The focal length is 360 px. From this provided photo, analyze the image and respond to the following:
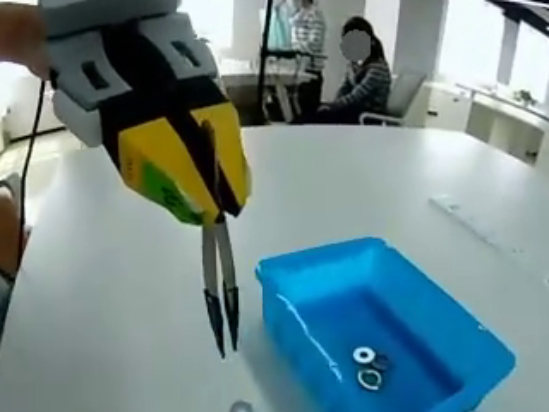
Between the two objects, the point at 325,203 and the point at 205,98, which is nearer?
the point at 205,98

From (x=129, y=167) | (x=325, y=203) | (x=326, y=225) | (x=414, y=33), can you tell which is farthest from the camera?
(x=414, y=33)

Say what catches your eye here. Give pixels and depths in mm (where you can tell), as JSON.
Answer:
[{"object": "tweezers", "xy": [217, 292]}, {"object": "container", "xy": [318, 375], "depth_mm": 201}]

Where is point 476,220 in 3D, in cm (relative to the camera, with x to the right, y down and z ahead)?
(30.0, 1.0, 48.4)

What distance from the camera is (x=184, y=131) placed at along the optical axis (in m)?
0.146

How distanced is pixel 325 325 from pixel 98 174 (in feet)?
1.558

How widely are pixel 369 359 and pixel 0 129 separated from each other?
15.173 ft

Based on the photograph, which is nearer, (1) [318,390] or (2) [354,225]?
(1) [318,390]

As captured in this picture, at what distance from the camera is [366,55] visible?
2.116m

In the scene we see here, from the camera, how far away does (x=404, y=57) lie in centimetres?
380.0

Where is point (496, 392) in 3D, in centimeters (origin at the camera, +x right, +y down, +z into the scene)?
(17.3, 13.5, 21.3)

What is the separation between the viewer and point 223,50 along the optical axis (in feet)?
12.498

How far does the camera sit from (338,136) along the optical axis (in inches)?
32.61

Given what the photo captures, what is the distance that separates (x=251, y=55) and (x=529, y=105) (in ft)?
12.709

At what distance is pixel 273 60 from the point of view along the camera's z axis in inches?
84.68

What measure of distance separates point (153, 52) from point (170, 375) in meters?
0.205

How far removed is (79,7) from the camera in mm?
138

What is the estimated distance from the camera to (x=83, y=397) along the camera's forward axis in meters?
0.199
